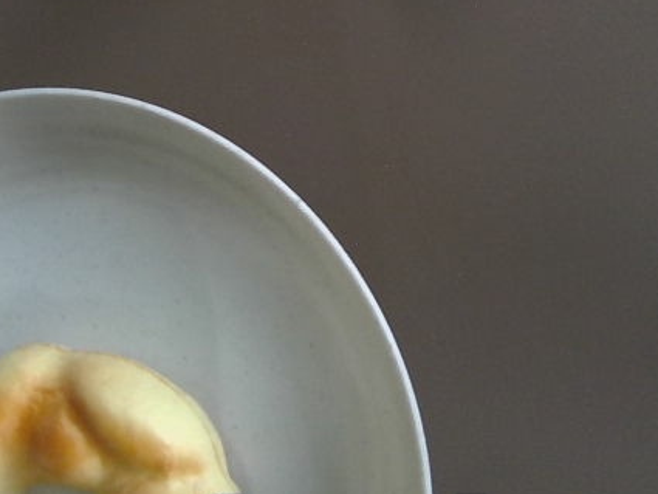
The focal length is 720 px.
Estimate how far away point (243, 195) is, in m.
0.20
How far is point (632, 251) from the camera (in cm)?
37.3
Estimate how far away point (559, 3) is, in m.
0.38
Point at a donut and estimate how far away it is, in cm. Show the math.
Location: (96, 423)
Opposite edges: (67, 349), (67, 485)
Size in pixels = 485 - 349 = 136 px
Physical size ≈ 3.3 cm
Distance from the camera = focal length × physical size / size in pixels = 720 × 3.3 / 136 = 17.5 cm
